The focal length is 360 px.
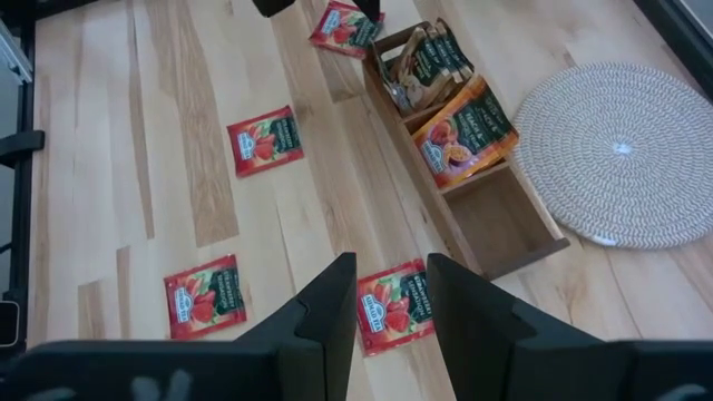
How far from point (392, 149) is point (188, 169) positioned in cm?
22.4

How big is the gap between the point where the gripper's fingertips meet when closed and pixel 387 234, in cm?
24.1

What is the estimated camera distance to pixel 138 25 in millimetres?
479

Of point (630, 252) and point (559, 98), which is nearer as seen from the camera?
point (630, 252)

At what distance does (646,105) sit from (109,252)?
0.565m

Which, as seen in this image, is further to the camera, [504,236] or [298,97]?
[298,97]

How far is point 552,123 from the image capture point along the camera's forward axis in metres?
0.358

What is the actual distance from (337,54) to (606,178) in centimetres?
31.2

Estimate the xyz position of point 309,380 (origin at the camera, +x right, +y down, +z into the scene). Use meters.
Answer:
(-0.006, 0.024, 0.049)

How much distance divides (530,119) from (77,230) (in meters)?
0.493

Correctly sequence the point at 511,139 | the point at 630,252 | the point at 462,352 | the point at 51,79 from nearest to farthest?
the point at 462,352 → the point at 511,139 → the point at 630,252 → the point at 51,79

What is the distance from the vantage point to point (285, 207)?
0.369 m

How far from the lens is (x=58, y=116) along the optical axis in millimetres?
443

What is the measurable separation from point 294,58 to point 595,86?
0.329 metres

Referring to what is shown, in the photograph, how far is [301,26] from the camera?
1.462ft

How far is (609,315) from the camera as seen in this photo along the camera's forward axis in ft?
0.997

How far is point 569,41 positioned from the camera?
1.295 feet

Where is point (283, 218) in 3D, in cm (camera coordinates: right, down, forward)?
(-7.4, 1.6, 36.6)

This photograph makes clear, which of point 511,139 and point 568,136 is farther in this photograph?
point 568,136

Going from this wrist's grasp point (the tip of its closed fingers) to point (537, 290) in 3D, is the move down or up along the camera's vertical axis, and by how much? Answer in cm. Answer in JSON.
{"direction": "down", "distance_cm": 5.8}

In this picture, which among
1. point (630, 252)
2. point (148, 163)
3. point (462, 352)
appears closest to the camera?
point (462, 352)

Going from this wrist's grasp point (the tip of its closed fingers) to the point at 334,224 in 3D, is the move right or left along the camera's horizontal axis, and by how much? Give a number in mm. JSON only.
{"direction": "left", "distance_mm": 32}

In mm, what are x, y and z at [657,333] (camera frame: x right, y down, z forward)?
(249, 107, 295)

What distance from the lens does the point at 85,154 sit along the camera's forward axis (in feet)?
1.377

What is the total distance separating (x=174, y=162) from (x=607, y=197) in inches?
17.39

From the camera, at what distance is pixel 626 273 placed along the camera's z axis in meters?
0.313

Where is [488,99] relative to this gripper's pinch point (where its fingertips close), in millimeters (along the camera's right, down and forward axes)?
(101, -106, 195)
